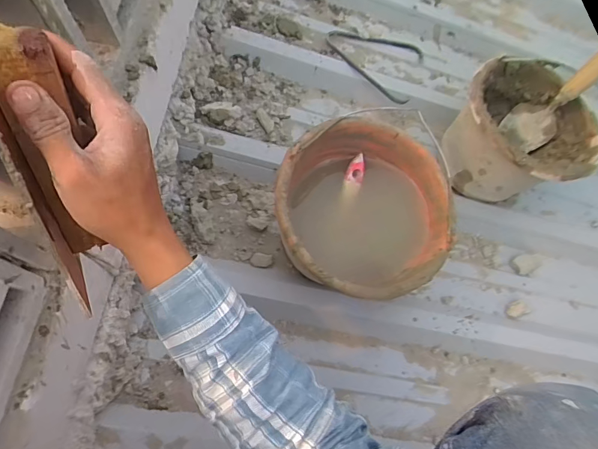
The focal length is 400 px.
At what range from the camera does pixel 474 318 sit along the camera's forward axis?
2.186 ft

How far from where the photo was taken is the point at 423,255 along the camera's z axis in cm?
53.5

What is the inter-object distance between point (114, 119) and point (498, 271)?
69.9 centimetres

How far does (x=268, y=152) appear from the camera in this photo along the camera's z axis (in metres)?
0.655

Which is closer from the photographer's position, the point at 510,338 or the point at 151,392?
the point at 151,392

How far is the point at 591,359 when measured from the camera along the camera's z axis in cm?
72.1

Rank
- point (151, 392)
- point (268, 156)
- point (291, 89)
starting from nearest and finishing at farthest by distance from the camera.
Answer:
point (151, 392), point (268, 156), point (291, 89)

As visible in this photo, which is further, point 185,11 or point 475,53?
point 475,53

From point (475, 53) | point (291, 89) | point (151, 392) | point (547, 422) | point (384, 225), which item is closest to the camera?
point (547, 422)

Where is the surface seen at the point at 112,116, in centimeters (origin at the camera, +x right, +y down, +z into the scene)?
(-11.7, -6.8, 24.7)

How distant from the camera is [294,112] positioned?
28.63 inches

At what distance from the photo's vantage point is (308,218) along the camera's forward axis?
61.6cm

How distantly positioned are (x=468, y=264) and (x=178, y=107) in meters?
0.563

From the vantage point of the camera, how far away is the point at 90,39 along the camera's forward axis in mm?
456

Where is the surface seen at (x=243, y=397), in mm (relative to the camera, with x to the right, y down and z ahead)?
(-43, 133, 299)

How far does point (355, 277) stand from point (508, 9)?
0.792 meters

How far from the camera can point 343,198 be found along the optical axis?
1.953ft

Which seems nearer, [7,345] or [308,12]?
[7,345]

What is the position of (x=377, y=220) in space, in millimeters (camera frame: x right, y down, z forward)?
(115, -5, 585)

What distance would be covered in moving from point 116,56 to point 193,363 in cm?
37.1

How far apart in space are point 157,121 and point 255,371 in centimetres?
40.8

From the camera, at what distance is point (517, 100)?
0.733 metres

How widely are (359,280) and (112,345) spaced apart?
1.143 feet
